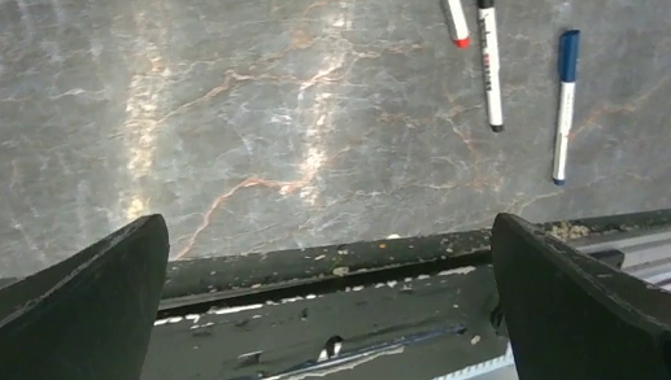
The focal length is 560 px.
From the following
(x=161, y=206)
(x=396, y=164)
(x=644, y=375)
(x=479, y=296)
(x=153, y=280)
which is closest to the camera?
(x=644, y=375)

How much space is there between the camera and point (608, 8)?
1.516 feet

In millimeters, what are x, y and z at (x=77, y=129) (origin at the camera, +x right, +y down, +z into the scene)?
(-124, -29, 268)

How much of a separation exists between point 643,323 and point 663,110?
0.594 meters

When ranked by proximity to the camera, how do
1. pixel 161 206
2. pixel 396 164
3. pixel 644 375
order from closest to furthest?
1. pixel 644 375
2. pixel 161 206
3. pixel 396 164

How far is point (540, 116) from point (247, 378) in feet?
1.015

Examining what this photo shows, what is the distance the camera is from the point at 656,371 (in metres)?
0.075

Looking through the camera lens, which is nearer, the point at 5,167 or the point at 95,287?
the point at 95,287

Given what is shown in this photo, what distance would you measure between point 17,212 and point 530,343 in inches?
9.61

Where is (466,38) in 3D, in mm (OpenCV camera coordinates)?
(88, -103, 374)

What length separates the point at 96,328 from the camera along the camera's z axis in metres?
0.109

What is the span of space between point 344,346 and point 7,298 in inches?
14.35

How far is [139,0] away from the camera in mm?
260

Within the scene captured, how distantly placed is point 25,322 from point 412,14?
31.3 cm

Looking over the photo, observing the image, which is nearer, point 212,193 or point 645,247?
point 212,193

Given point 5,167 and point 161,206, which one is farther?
point 161,206

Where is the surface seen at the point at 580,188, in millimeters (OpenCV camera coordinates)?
(239, -2, 547)

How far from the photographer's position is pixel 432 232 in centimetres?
44.6

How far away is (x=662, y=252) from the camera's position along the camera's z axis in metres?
0.716

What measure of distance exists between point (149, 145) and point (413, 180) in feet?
0.641

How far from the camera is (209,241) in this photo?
0.334 m

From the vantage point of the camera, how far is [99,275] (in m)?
0.109

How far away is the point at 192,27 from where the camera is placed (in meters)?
0.279
